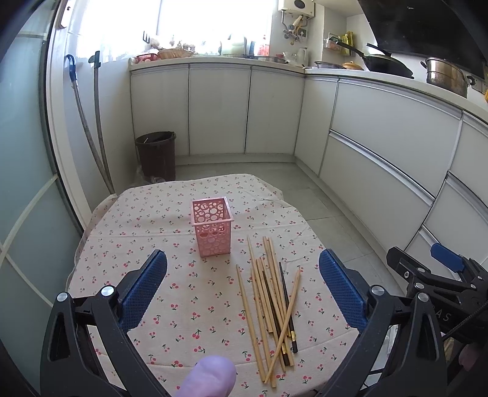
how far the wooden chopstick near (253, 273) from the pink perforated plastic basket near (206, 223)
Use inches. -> roughly 5.5 inches
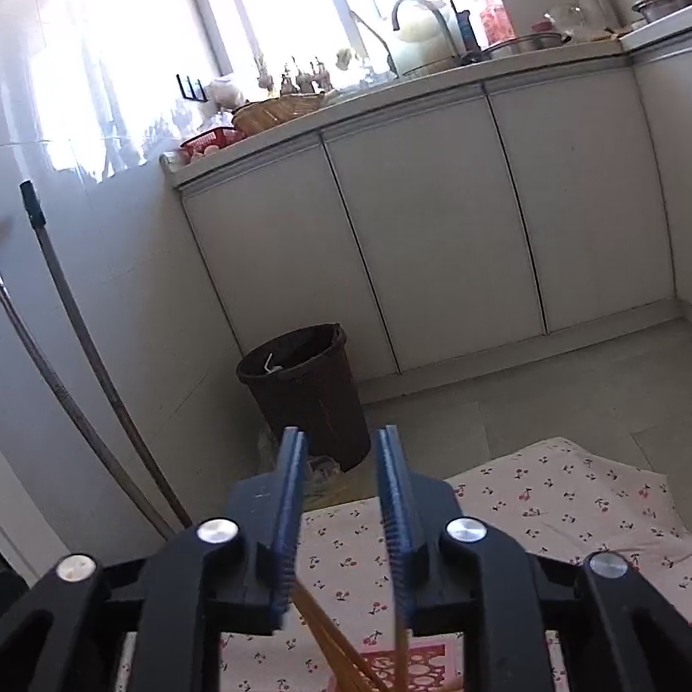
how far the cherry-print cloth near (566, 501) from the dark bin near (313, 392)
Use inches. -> roughly 24.6 inches
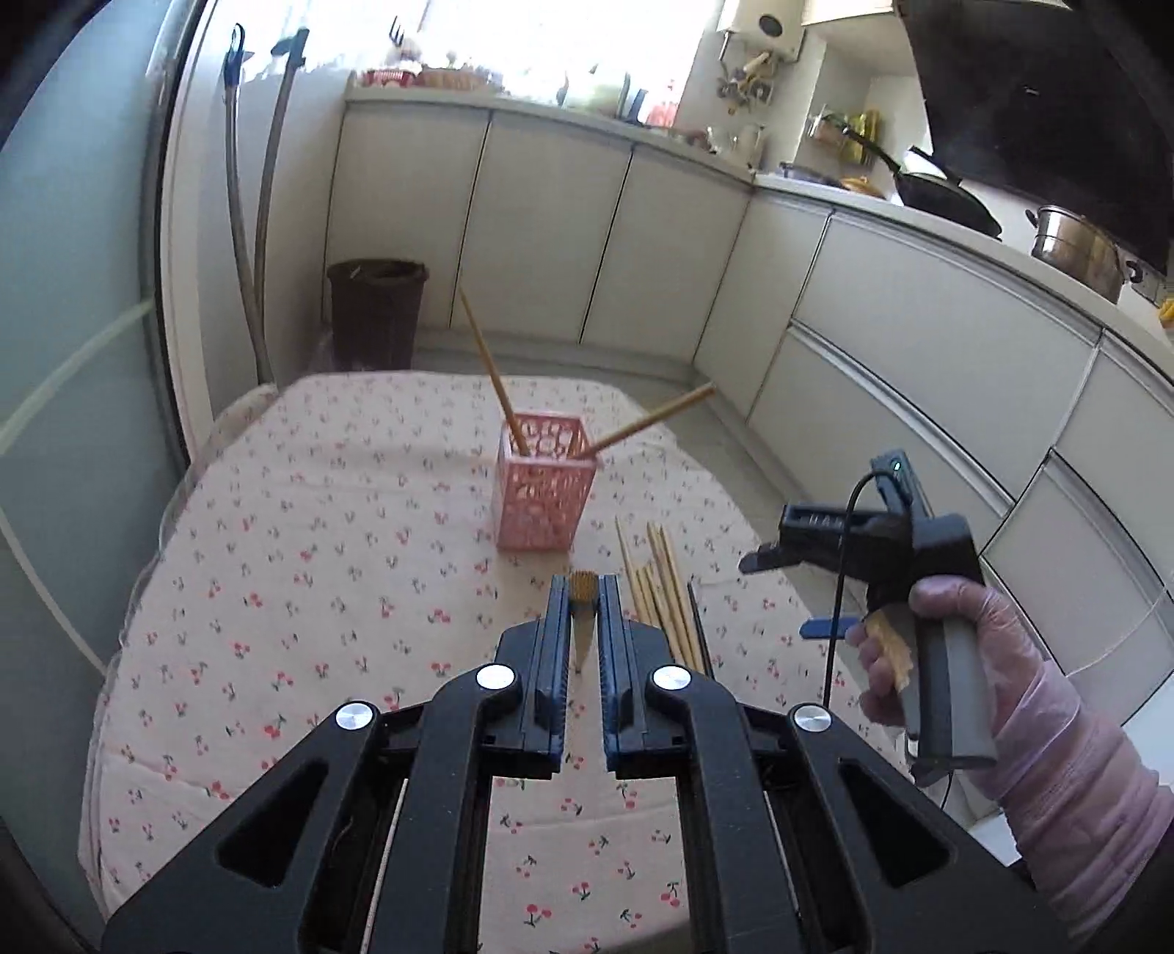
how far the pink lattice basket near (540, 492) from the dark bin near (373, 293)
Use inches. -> roughly 31.1 inches
